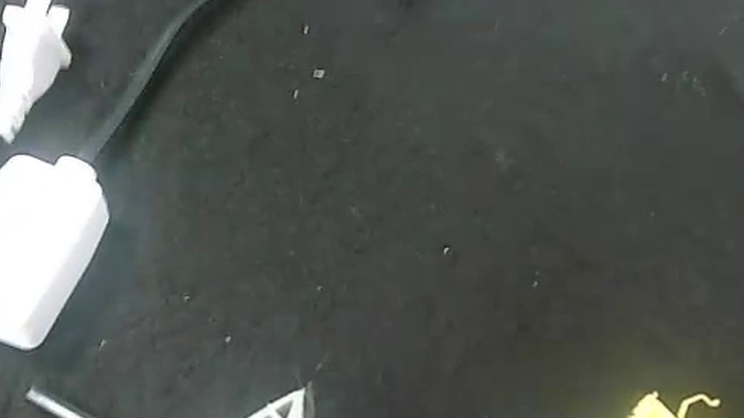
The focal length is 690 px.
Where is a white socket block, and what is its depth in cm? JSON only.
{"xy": [2, 277], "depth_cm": 17.9}
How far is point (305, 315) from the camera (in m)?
0.211
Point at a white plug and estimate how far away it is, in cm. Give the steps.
Position in the image: (35, 52)
Edge pixels: (2, 56), (66, 67)
Apparent size = √((66 - 2)² + (67 - 56)²) = 65 px
Physical size ≈ 2.0 cm
Distance = focal length · physical size / apparent size = 690 · 2.0 / 65 = 21.2 cm
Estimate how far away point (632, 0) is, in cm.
28.7
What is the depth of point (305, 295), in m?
0.213
